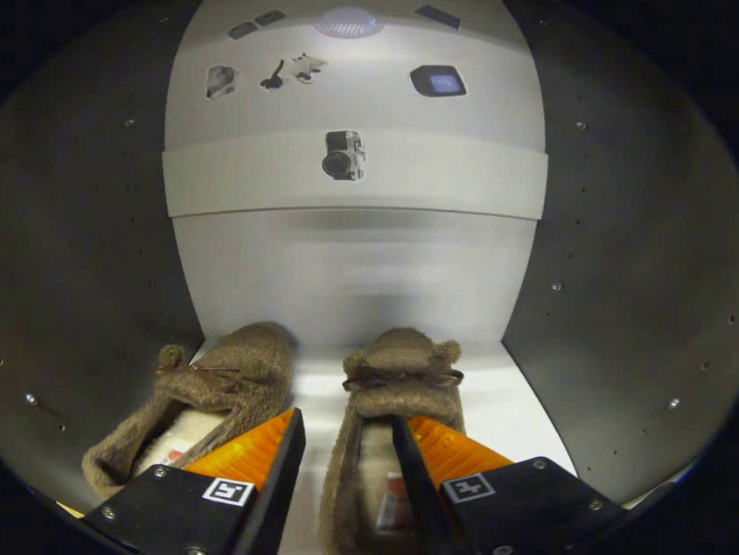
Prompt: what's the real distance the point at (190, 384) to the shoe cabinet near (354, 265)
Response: 0.167 m

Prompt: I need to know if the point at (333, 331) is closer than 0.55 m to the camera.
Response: Yes

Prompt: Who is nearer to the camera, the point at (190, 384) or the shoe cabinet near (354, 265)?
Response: The point at (190, 384)

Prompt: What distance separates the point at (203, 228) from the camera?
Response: 0.219 m

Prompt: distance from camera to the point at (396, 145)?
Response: 0.201 m

